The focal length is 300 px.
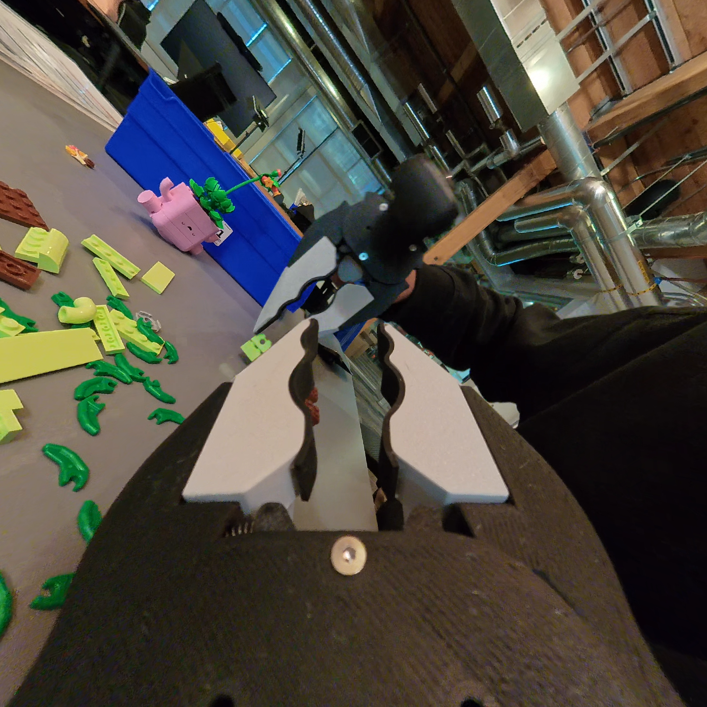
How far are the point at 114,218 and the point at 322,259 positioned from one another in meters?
0.18

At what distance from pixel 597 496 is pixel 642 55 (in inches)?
139.82

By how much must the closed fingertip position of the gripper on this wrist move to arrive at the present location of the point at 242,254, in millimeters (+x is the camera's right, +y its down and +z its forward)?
(-148, -118, 243)

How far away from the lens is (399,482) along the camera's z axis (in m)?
0.07

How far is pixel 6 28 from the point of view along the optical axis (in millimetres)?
356

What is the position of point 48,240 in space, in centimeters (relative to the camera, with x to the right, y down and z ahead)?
(-16.5, -6.1, 16.1)

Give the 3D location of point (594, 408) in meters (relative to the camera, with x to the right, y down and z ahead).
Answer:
(0.223, 0.051, 0.275)

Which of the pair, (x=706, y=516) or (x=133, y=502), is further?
(x=706, y=516)

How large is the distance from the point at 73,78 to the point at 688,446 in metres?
0.83

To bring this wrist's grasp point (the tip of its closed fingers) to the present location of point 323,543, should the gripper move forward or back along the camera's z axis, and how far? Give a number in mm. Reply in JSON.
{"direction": "back", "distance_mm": 101}

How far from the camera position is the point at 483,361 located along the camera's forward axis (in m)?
0.41

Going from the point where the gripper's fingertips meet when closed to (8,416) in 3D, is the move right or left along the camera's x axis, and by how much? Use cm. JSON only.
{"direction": "left", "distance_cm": 11.0}

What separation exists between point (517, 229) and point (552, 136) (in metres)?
0.86

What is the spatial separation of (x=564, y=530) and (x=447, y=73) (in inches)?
179.14

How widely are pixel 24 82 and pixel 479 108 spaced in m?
4.34

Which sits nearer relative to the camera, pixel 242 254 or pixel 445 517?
pixel 445 517

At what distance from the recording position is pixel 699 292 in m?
2.55

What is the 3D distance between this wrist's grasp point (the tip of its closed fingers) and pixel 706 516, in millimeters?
247

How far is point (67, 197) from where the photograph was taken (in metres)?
0.22

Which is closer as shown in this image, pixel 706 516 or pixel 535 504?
pixel 535 504

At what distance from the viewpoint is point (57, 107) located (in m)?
0.32

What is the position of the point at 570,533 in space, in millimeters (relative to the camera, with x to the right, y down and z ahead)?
(42, 35, 57)

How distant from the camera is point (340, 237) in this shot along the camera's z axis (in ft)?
0.80

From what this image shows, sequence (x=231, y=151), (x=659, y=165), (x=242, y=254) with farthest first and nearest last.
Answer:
(x=231, y=151) > (x=659, y=165) > (x=242, y=254)

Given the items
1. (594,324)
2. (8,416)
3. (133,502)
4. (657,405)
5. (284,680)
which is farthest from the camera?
(594,324)

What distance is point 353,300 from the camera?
0.829 feet

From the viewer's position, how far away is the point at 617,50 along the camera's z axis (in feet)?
7.37
